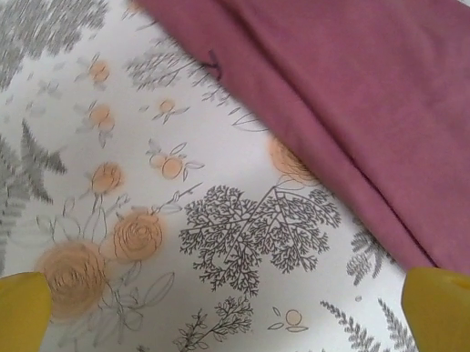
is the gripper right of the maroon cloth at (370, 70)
Nope.
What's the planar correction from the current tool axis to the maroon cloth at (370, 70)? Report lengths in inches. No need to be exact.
4 in right / 1 in up.
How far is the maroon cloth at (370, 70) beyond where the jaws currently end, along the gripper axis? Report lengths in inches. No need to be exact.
Roughly 6 in.
